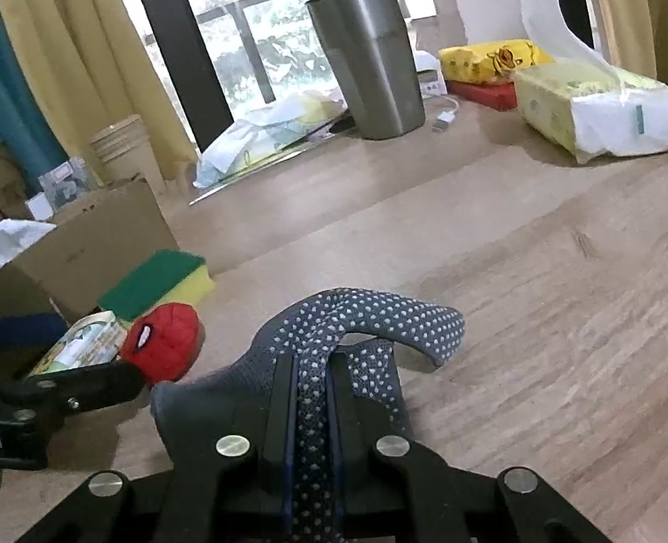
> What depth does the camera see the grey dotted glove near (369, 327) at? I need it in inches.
5.2
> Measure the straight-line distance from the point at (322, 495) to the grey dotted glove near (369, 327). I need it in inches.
2.2
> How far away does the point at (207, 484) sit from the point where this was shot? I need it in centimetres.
6.6
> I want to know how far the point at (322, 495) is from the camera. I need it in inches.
3.7
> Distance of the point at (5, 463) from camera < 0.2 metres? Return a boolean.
True
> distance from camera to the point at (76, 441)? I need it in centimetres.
17.1
